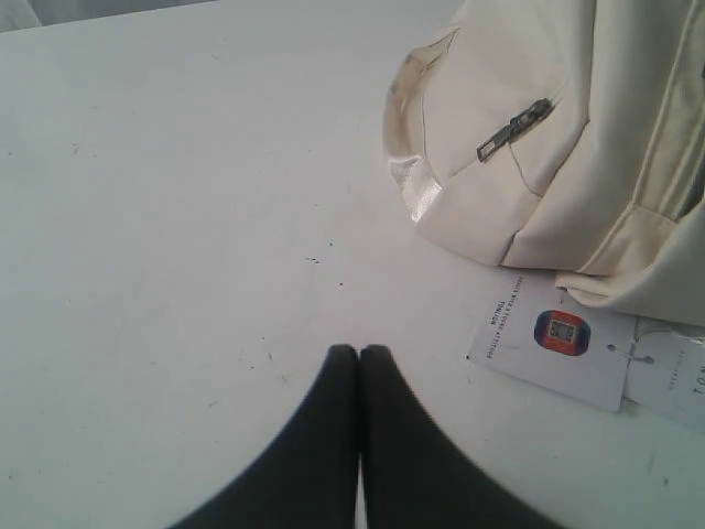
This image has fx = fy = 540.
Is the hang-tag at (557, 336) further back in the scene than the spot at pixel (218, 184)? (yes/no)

no

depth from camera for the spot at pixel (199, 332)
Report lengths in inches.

About 11.6 in from the camera.

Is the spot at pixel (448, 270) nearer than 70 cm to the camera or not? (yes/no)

yes

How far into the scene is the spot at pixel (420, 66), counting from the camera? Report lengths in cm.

Estimated at 42.6 cm.

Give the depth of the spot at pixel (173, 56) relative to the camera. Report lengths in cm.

Maybe 56.5 cm.

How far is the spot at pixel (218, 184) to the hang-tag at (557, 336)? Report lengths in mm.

Around 252 mm.

